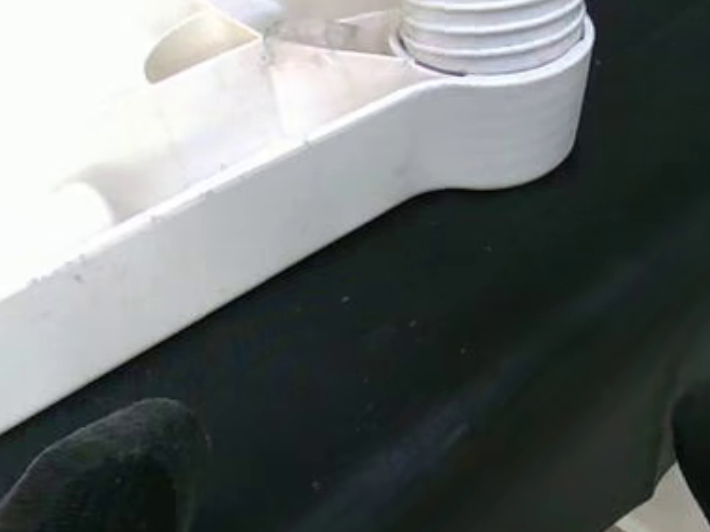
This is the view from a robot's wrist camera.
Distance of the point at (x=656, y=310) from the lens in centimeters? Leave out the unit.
20.6
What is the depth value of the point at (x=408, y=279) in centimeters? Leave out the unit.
21.2
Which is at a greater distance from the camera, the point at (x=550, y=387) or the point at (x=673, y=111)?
point at (x=673, y=111)
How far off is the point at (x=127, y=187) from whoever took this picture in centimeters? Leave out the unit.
21.5
